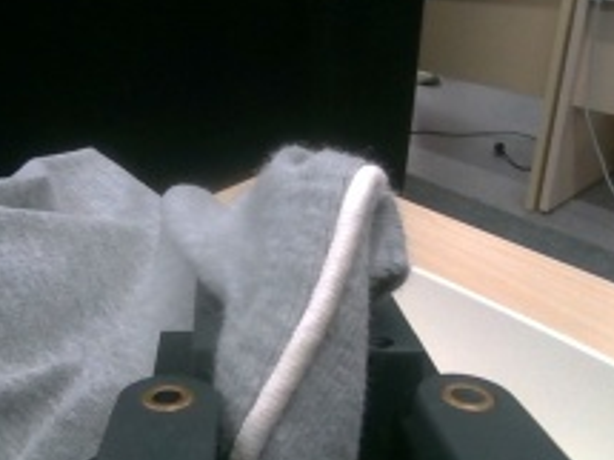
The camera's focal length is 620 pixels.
Input: Depth estimate for the point at [524, 10], please.
(1) 1.83 m
(2) 3.35 m
Output: 1
Input: Distance from the point at [495, 41] to the point at [132, 261]?
(1) 1.93 m
(2) 1.25 m
Output: 1
Input: Could you estimate how far the point at [495, 41] is from the camera?
(1) 1.15 m
(2) 1.92 m
Output: 2
Input: I want the one farther from the camera, the point at [566, 161] or the point at [132, 261].
(1) the point at [566, 161]
(2) the point at [132, 261]
Output: 1
